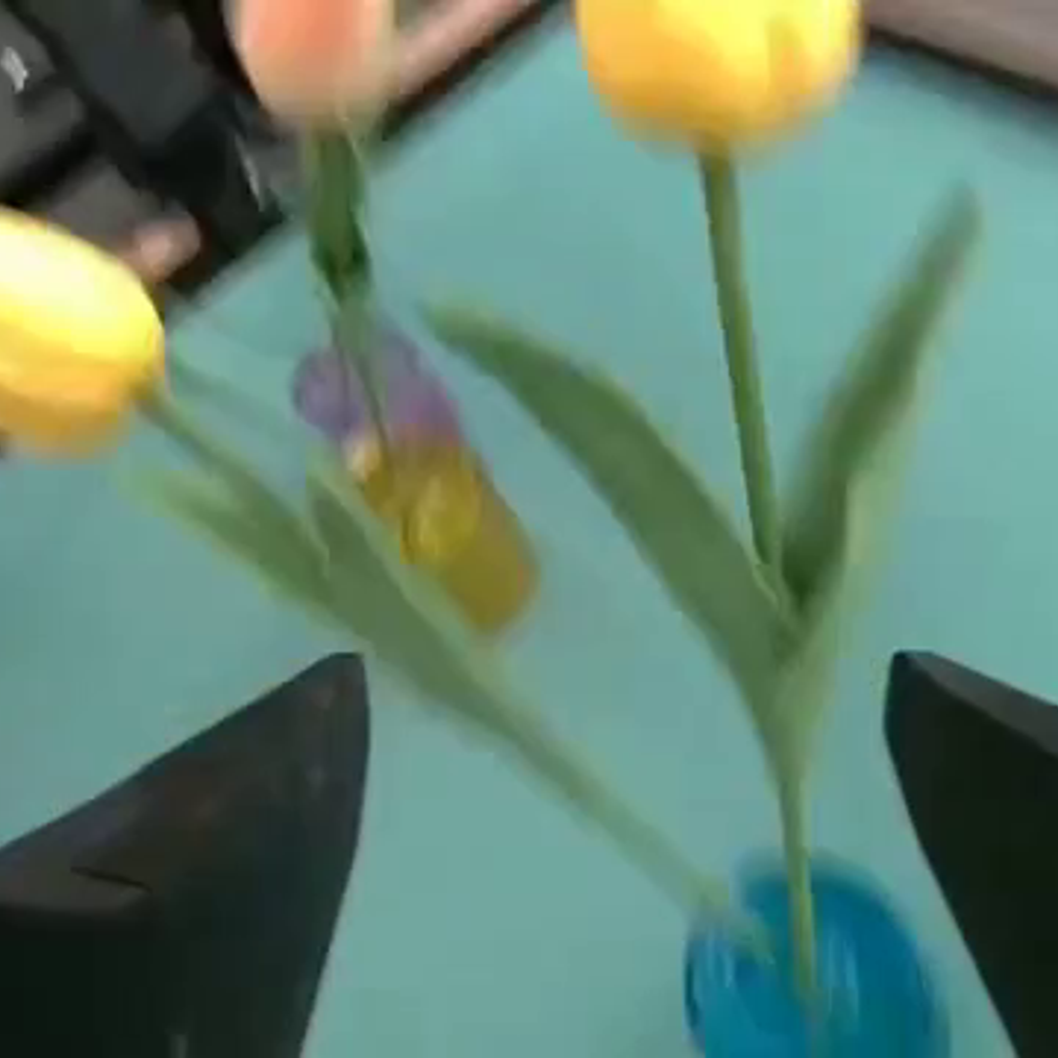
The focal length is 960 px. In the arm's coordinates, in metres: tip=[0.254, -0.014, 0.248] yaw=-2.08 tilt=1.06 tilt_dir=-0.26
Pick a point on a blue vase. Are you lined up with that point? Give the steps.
Blue vase: pixel (833, 971)
Where the gripper would land if lowered vertically: (887, 991)
Offset right in the image ≈ -0.011 m
Offset up in the image ≈ 0.005 m
Image right, in the arm's axes = (cos(yaw), sin(yaw)) = (cos(-2.08), sin(-2.08)) = (-0.487, -0.873)
Image up, in the arm's axes = (-sin(yaw), cos(yaw)) = (0.873, -0.487)
Move = offset right × image right + offset up × image up = -0.011 × (-0.487, -0.873) + 0.005 × (0.873, -0.487) = (0.010, 0.007) m
New position = tip + move = (0.254, -0.014) + (0.010, 0.007) = (0.264, -0.007) m
Distance to move = √(0.010² + 0.007²) = 0.012 m
Lined up (within 0.02 m)? 0.012 < 0.02, so yes
